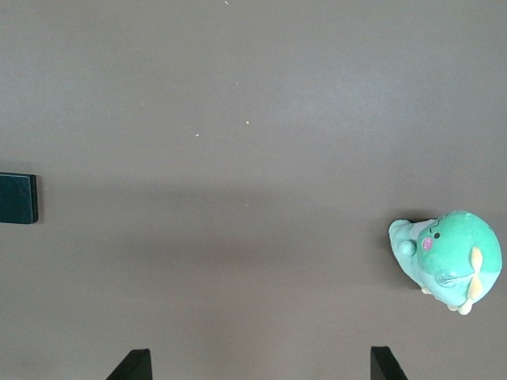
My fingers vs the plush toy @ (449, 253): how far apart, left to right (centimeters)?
21.4 cm to the right
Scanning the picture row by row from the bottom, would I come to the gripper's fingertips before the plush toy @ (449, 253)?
yes
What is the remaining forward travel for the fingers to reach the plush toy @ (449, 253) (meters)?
0.289 m
